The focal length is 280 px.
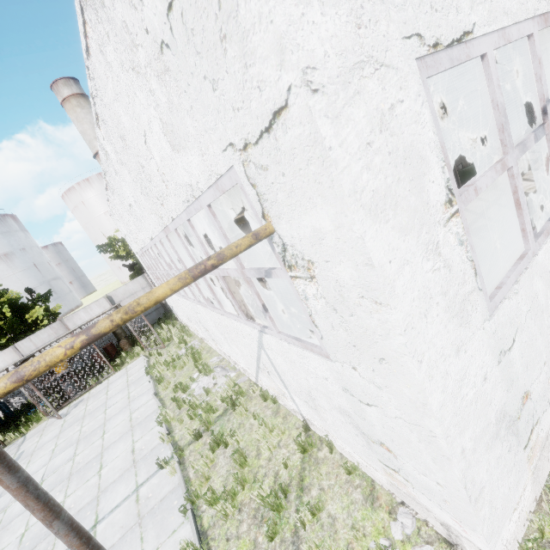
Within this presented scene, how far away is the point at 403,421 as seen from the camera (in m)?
2.79

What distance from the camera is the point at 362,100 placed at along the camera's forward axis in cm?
186

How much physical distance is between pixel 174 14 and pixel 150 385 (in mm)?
12618

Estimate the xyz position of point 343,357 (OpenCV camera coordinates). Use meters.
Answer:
(0.76, 0.91, 3.04)

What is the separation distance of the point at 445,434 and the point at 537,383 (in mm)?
2025

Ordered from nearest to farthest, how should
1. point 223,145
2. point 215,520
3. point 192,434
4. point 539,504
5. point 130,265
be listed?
point 223,145 < point 539,504 < point 215,520 < point 192,434 < point 130,265

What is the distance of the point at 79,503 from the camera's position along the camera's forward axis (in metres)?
7.30

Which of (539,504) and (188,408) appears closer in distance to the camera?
(539,504)

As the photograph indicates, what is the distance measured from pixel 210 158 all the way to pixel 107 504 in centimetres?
861

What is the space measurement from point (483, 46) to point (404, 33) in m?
1.35

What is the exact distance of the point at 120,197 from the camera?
9.38 metres

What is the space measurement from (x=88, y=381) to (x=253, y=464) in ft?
44.9

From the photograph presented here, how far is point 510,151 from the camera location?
304 cm

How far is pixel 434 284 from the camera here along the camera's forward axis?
2.30 meters

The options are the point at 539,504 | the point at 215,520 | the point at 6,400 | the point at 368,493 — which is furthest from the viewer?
the point at 6,400

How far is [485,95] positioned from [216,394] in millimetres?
8702

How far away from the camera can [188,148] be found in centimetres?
324

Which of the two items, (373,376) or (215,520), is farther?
(215,520)

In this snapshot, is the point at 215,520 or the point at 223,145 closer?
the point at 223,145

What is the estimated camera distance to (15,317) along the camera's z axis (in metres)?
18.6

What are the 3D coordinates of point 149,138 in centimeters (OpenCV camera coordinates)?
(-186, -202, 408)

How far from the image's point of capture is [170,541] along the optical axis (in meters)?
5.20

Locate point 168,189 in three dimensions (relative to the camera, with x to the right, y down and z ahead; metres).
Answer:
(-1.81, -1.46, 4.70)
